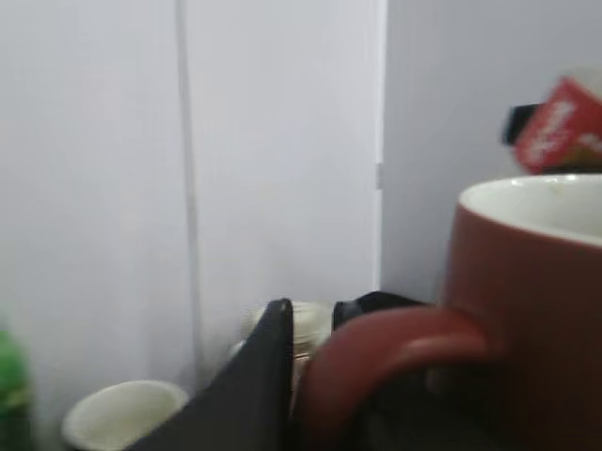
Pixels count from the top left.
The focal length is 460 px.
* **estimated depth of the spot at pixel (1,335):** 25.2 cm
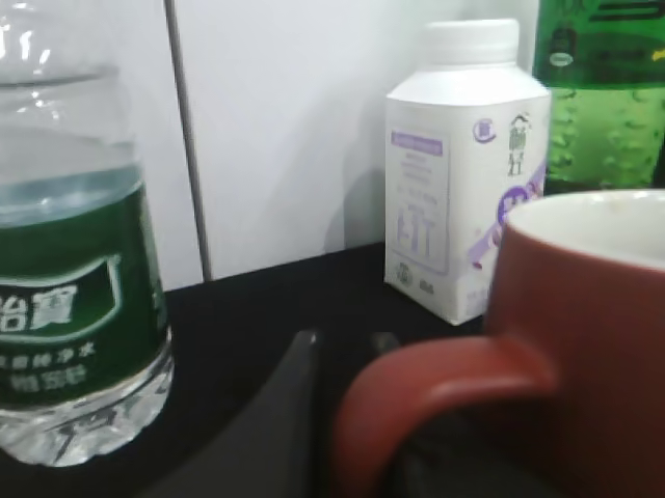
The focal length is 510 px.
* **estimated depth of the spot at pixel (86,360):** 14.4 cm
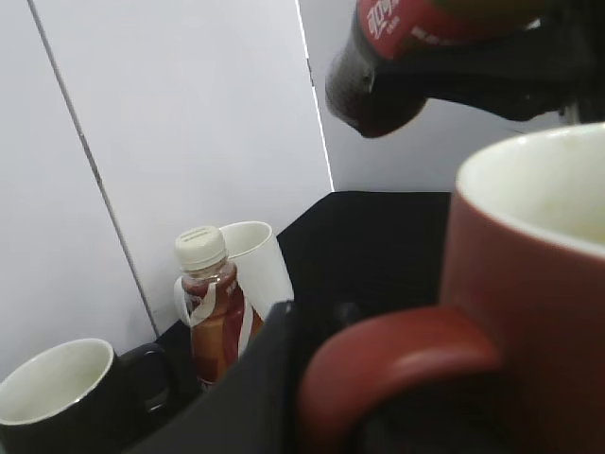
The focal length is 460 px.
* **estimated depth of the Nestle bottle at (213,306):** 31.0 cm
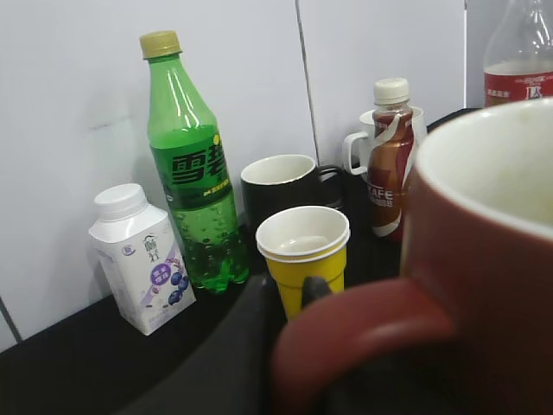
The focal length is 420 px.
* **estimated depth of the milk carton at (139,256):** 35.1 cm
